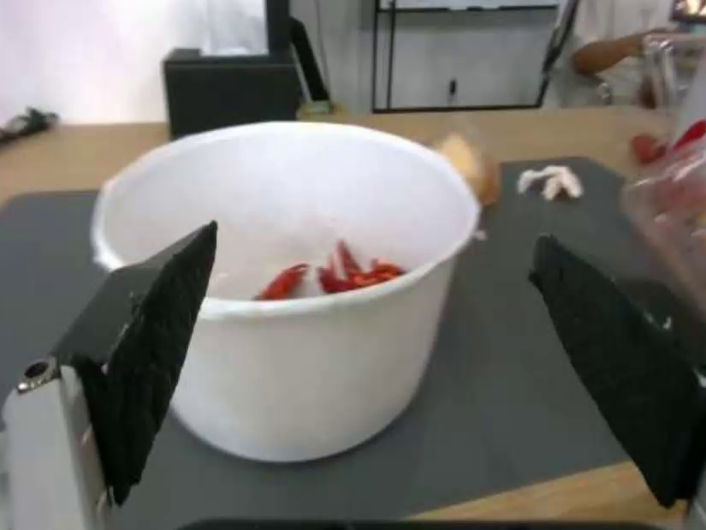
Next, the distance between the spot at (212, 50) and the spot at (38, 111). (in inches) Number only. 11.9
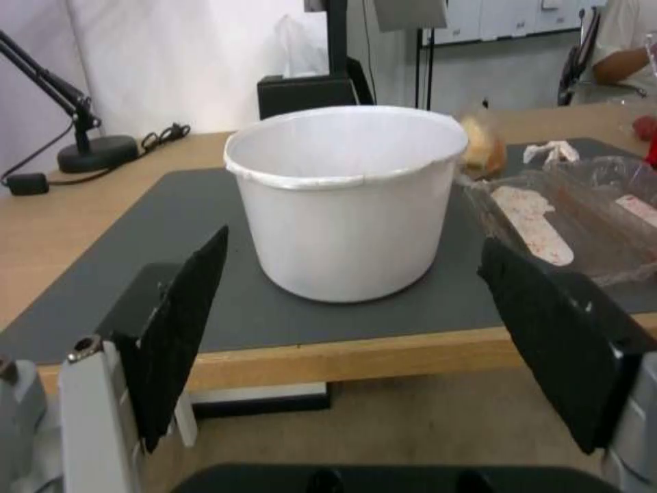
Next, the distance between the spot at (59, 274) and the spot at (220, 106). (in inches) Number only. 21.6
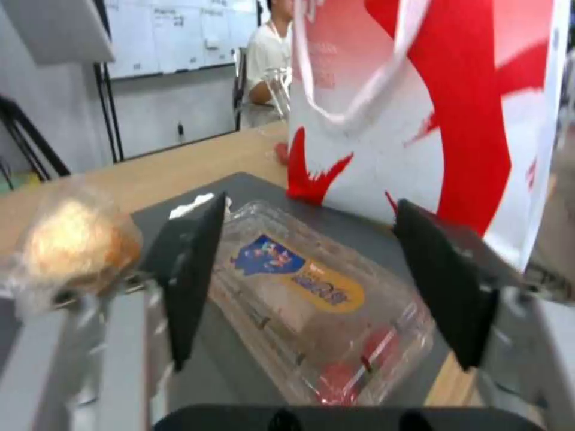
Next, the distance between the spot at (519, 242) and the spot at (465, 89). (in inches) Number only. 4.2
